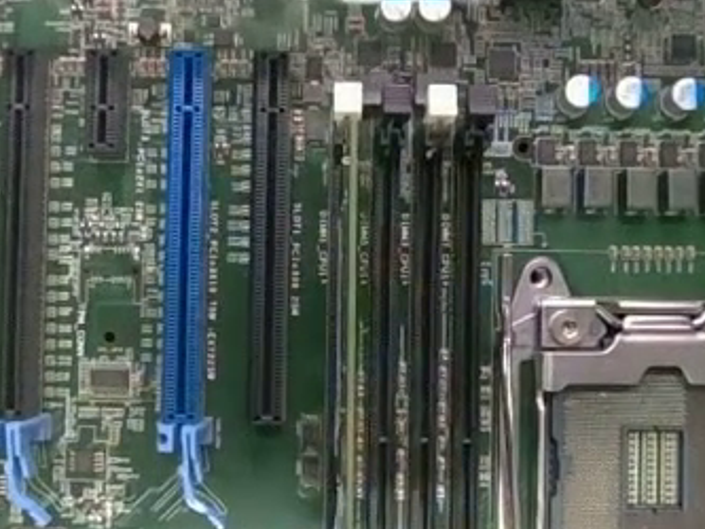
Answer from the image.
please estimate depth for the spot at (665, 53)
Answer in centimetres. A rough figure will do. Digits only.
22
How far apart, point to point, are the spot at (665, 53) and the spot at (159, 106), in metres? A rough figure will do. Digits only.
0.13
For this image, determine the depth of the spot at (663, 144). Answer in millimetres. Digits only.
214
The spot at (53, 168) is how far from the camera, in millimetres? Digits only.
206
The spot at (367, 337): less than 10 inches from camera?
yes
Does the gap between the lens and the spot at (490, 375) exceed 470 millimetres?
no
